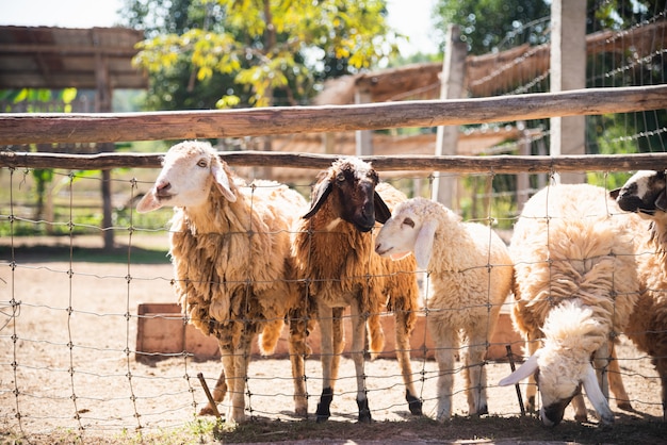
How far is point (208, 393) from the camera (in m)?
4.496
